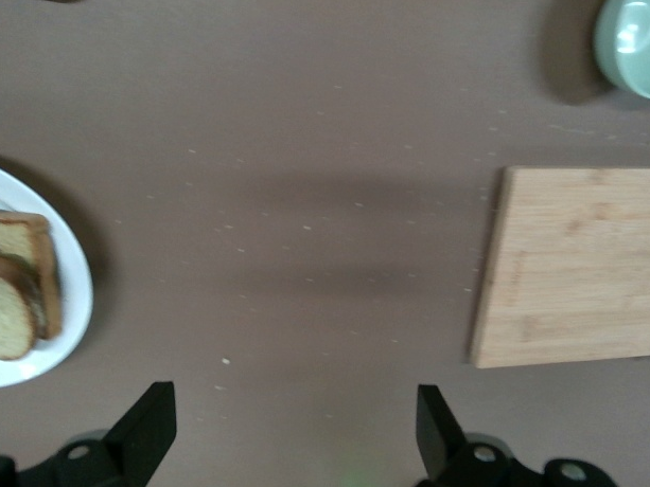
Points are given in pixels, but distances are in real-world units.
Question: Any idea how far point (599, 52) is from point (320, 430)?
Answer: Roughly 0.491 m in a straight line.

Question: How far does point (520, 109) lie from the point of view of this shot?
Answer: About 0.390 m from the camera.

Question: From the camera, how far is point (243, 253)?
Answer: Around 0.405 m.

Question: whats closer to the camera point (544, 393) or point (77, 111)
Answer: That's point (77, 111).

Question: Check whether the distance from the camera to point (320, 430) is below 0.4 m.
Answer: no

